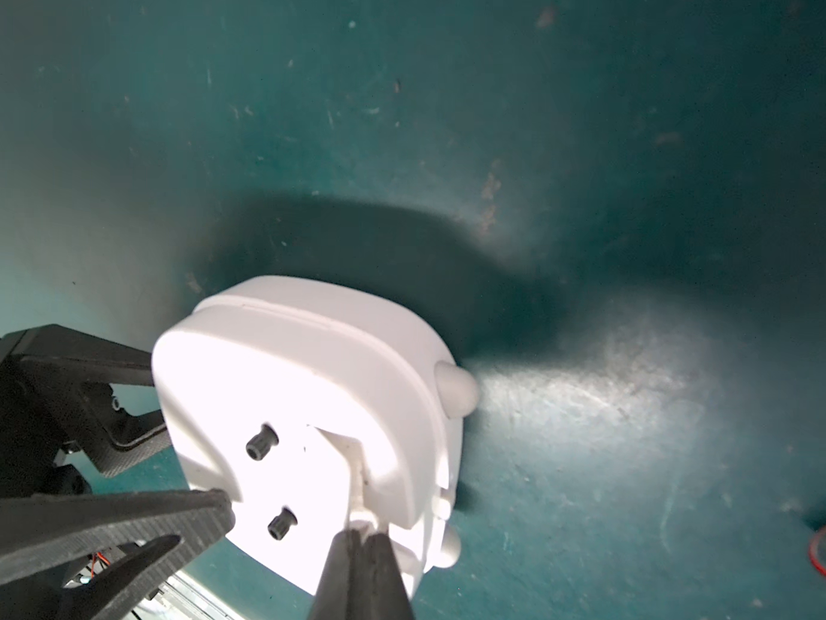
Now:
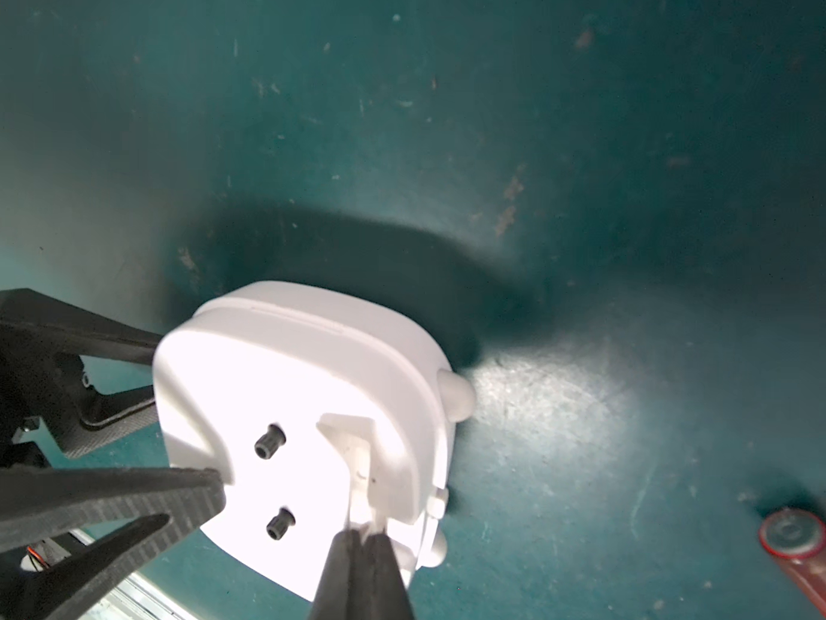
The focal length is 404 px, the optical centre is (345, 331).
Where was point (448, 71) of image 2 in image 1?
[409, 72]
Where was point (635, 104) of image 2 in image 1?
[611, 81]
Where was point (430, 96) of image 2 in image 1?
[395, 100]
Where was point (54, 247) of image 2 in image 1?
[84, 281]
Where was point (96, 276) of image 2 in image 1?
[120, 305]
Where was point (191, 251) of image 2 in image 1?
[196, 277]
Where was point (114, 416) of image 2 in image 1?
[142, 436]
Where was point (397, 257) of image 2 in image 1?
[383, 267]
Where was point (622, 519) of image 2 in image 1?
[651, 531]
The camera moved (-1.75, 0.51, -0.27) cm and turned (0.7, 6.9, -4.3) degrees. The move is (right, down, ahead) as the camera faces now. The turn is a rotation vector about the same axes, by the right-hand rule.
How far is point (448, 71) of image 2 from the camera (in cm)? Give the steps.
Same point in image 1: (409, 72)
Lens distortion: small, but non-square pixels can throw off triangulation
Depth by eye ≈ 9.9 cm
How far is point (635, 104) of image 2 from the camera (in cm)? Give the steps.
Same point in image 1: (611, 81)
Lens distortion: small, but non-square pixels can throw off triangulation
Depth by eye ≈ 8.6 cm
